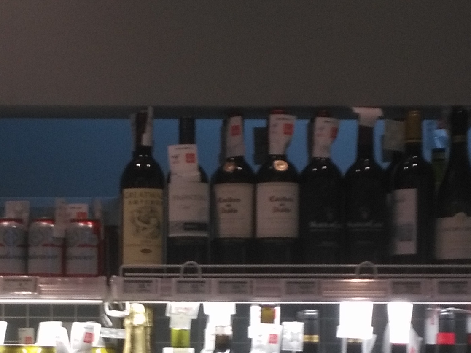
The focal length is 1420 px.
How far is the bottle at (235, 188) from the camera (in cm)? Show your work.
Edge pixels: (233, 112), (232, 263)
Actual span ≈ 26.8 cm
Span in the image = √((233 - 232)² + (263 - 112)²) = 151 px
Distance = focal length · actual span / span in the image = 1420 · 26.8 / 151 = 252.0 cm
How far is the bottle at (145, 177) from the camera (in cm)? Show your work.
Edge pixels: (142, 108), (142, 265)
Actual span ≈ 27.8 cm
Span in the image = 265 - 108 = 157 px
Distance = focal length · actual span / span in the image = 1420 · 27.8 / 157 = 251.4 cm
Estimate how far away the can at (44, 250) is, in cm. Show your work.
Edge pixels: (45, 218), (44, 276)
Actual span ≈ 10.2 cm
Span in the image = √((45 - 44)² + (276 - 218)²) = 58 px
Distance = focal length · actual span / span in the image = 1420 · 10.2 / 58 = 249.7 cm
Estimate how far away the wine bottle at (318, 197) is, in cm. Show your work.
Edge pixels: (321, 111), (321, 263)
Actual span ≈ 26.6 cm
Span in the image = 263 - 111 = 152 px
Distance = focal length · actual span / span in the image = 1420 · 26.6 / 152 = 248.5 cm
